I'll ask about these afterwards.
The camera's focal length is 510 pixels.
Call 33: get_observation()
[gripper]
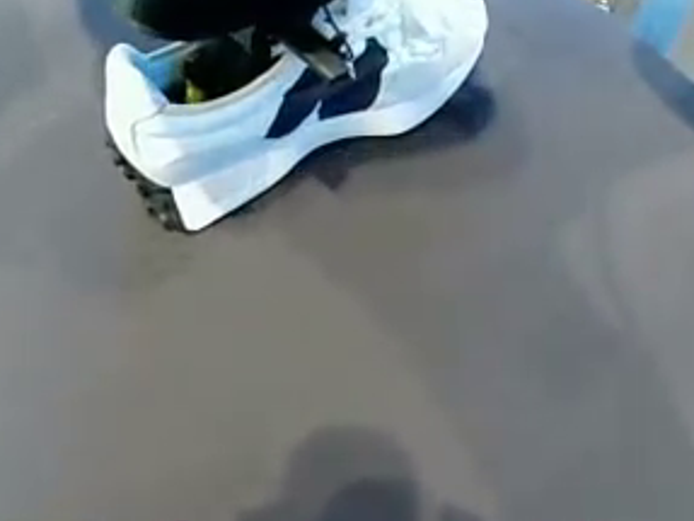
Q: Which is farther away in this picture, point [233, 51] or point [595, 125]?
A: It's point [595, 125].
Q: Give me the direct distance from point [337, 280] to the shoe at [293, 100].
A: I get 11.1 cm.
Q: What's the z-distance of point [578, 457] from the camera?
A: Approximately 24.6 cm.
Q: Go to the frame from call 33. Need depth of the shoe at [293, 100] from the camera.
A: Looks like 29.6 cm.
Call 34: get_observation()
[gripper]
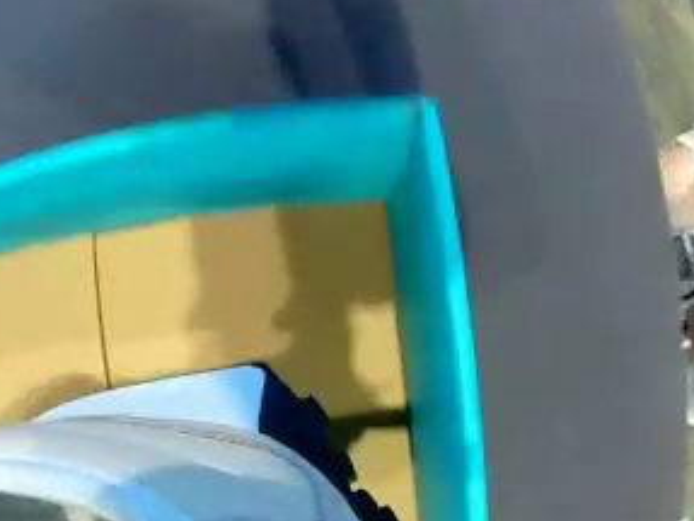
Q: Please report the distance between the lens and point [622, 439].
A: The depth is 34.7 cm.
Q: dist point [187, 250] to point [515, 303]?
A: Around 23.6 cm.
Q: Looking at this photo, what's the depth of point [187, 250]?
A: Maybe 34.6 cm.
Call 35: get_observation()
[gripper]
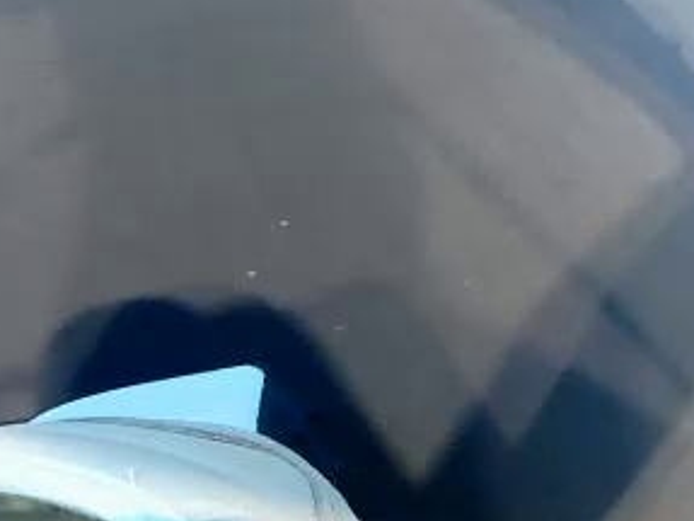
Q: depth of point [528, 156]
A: That's 22.6 cm.
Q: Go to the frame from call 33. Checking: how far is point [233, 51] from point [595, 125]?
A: 27.3 cm
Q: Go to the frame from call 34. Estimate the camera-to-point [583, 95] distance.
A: The camera is 37.7 cm from point [583, 95].
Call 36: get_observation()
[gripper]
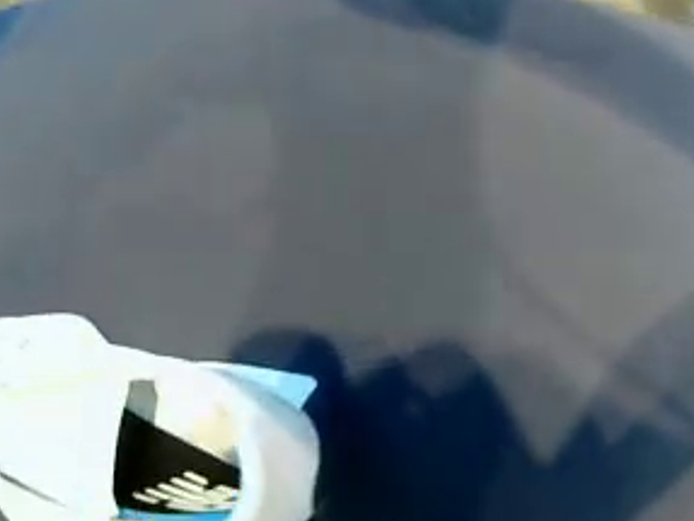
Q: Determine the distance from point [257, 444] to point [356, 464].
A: About 11.7 cm apart.
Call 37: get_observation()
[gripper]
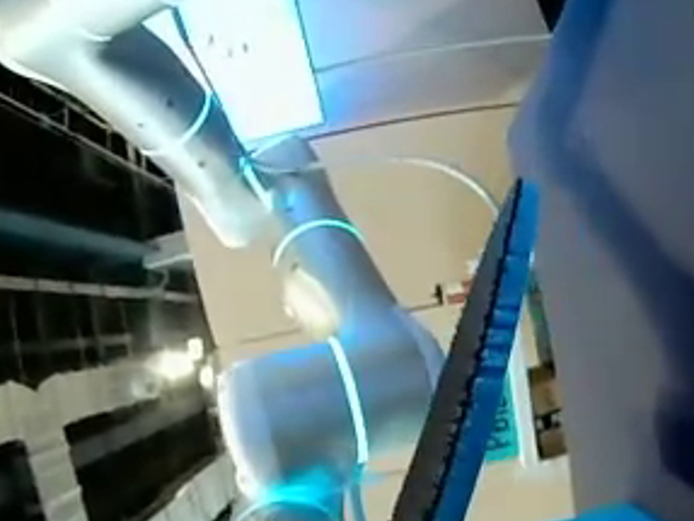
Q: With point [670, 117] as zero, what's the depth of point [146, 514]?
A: It's 503.1 cm farther away.
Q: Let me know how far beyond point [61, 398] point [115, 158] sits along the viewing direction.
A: It's 168.3 cm farther away.
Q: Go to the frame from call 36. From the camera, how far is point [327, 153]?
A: About 32.5 cm from the camera.
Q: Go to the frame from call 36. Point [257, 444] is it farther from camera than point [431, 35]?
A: no
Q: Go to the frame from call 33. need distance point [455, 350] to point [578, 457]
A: It comes to 9.4 cm.
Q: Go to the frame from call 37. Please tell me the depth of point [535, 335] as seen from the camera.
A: It's 185.0 cm away.
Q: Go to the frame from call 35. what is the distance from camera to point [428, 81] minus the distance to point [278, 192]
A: Roughly 3.2 cm.
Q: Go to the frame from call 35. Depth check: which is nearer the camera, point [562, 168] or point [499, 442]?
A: Point [499, 442], I think.
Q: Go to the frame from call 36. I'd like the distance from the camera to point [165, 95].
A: 33.6 cm.
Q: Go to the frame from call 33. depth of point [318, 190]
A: It's 33.6 cm away.
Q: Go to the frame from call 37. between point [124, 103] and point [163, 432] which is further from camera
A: Looks like point [163, 432].
